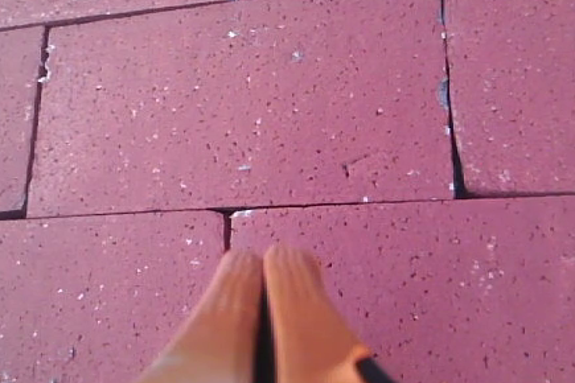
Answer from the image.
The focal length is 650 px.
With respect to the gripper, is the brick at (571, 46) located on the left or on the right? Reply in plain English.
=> With the gripper as reference, the brick at (571, 46) sits to the right.
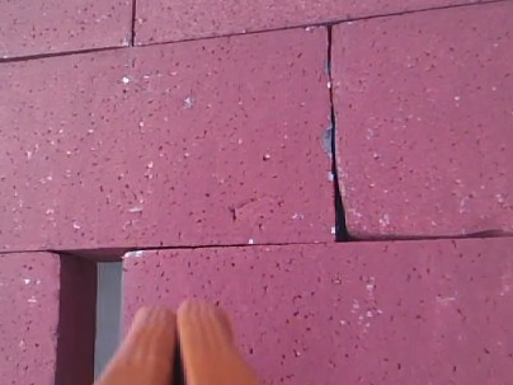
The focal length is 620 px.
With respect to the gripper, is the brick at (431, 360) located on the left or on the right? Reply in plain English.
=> With the gripper as reference, the brick at (431, 360) sits to the right.
